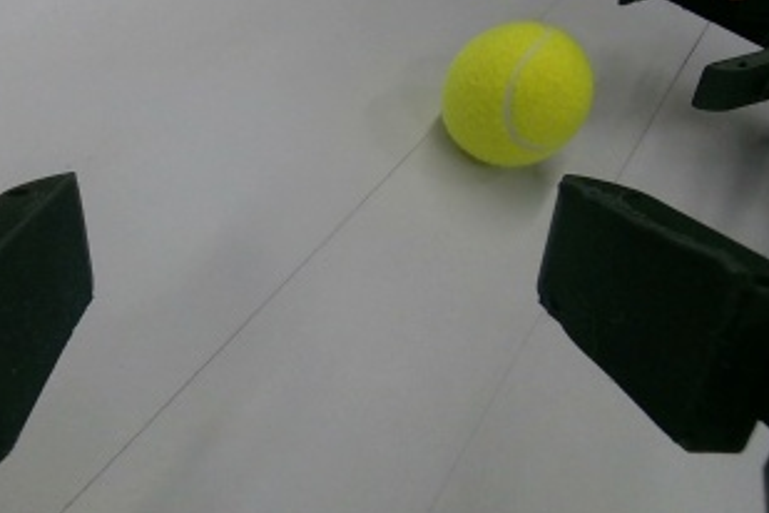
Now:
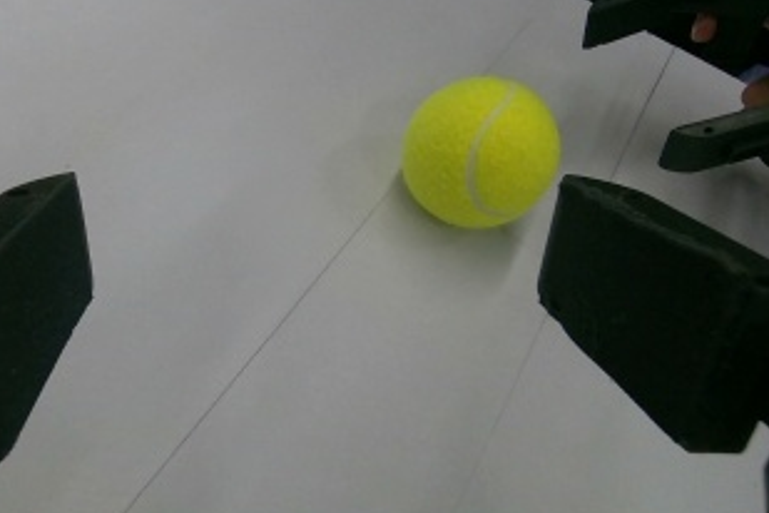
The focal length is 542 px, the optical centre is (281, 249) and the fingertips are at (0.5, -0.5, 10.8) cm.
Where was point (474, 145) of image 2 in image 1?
[511, 78]
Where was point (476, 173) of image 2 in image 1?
[513, 105]
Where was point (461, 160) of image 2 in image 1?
[499, 93]
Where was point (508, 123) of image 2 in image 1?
[545, 57]
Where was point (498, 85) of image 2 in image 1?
[536, 26]
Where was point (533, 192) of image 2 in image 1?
[567, 126]
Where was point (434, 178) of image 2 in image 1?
[472, 111]
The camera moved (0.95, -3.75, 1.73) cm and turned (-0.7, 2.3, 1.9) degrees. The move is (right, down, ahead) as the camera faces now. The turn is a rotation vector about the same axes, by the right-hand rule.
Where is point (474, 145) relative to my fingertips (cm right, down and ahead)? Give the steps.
In image 1: (511, 78)
Lens distortion: small
Corrected for the turn = (511, 78) rotated by (0.7, -2.3, -1.9) degrees = (481, 66)
Disparity in y = 66 - 145 = -79 px
Pixels from centre = 66 - 249 = -183 px
Depth = (focal length * move down - pixels from centre * move ahead) / disparity = (542 * (-3.75) - (-183) * 1.73) / (-79) = (-2032.5 - (-316.59)) / (-79) = -1715.91 / (-79) = 21.7 cm
Right of the camera = (x - centre x) * depth / focal length = (474 - 281) * 21.7 / 542 = 7.7 cm
Down from the camera = (y - centre y) * depth / focal length = (145 - 249) * 21.7 / 542 = -4.2 cm
Offset = (right, down, depth) - fingertips = (7.7, -4.2, 21.7) - (0.5, -0.5, 10.8) = (7.2, -3.7, 10.9) cm
Between the fingers? no
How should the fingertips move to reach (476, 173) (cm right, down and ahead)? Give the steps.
In image 1: (513, 105)
Lens distortion: small
Corrected for the turn = (513, 105) rotated by (0.7, -2.3, -1.9) degrees = (484, 93)
Disparity in y = 93 - 173 = -80 px
Pixels from centre = 93 - 249 = -156 px
Depth = (focal length * move down - pixels from centre * move ahead) / disparity = (542 * (-3.75) - (-156) * 1.73) / (-80) = (-2032.5 - (-269.88)) / (-80) = -1762.62 / (-80) = 22.0 cm
Right of the camera = (x - centre x) * depth / focal length = (476 - 281) * 22.0 / 542 = 7.9 cm
Down from the camera = (y - centre y) * depth / focal length = (173 - 249) * 22.0 / 542 = -3.1 cm
Offset = (right, down, depth) - fingertips = (7.9, -3.1, 22.0) - (0.5, -0.5, 10.8) = (7.4, -2.6, 11.2) cm
Between the fingers? no
